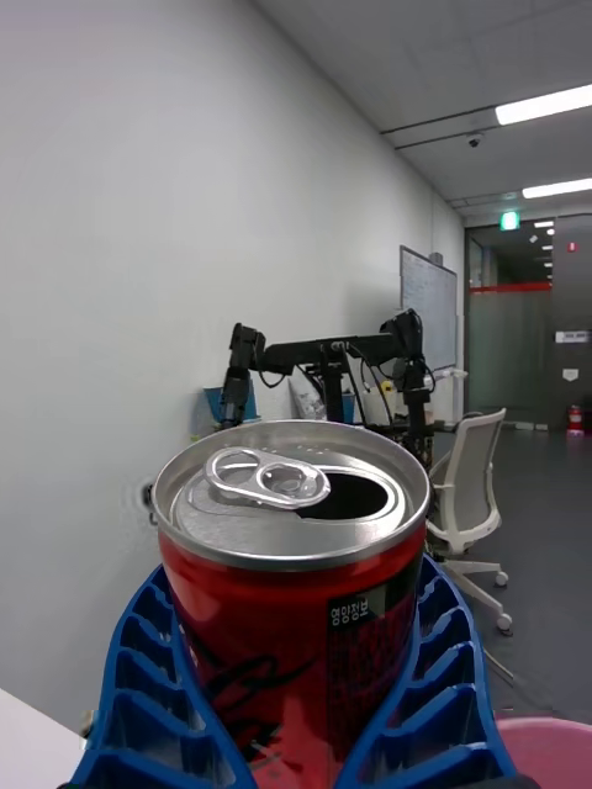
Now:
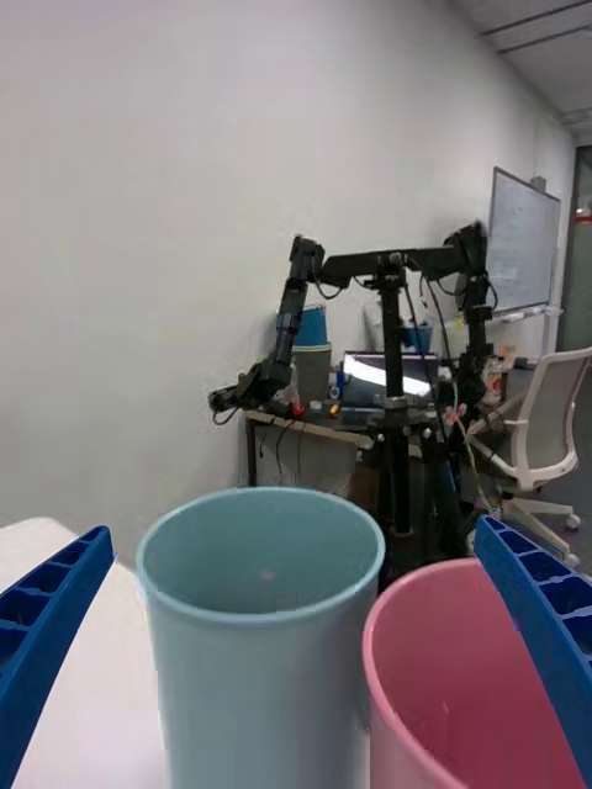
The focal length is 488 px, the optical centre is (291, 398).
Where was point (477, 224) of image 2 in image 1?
[411, 312]
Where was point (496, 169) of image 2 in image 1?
[402, 247]
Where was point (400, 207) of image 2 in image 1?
[318, 282]
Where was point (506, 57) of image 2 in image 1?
[401, 152]
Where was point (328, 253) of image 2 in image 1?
[253, 326]
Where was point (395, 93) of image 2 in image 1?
[309, 179]
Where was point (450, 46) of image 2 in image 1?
[354, 141]
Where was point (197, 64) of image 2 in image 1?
[121, 148]
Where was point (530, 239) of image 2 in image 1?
[436, 309]
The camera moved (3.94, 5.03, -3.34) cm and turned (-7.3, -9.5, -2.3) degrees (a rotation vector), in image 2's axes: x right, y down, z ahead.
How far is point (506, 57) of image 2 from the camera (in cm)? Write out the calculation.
Match in image 1: (401, 152)
Lens distortion: too large to triangulate
Estimated depth ≈ 352.6 cm
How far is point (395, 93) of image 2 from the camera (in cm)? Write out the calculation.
Match in image 1: (309, 179)
Lens distortion: too large to triangulate
Estimated depth ≈ 244.3 cm
